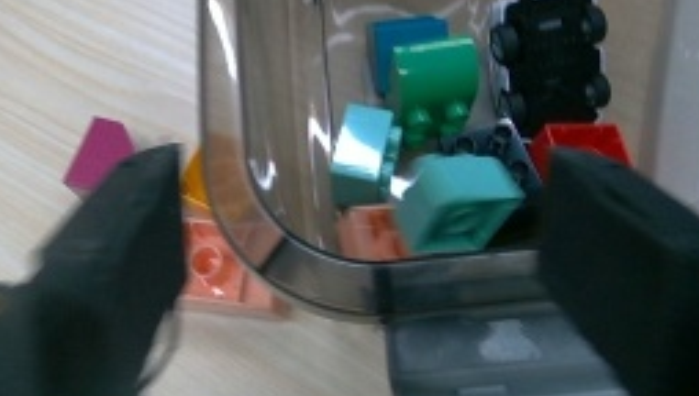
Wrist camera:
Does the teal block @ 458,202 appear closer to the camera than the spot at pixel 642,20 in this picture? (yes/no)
Yes

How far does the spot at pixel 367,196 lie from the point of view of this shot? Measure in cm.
Approx. 23.8 centimeters

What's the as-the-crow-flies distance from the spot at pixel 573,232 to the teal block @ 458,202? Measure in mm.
Approx. 107 millimeters

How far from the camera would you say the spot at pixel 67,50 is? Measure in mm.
Approx. 292 millimeters

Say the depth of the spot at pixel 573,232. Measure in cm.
Approx. 9.1 centimeters

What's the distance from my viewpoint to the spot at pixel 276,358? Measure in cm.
Approx. 23.9 centimeters

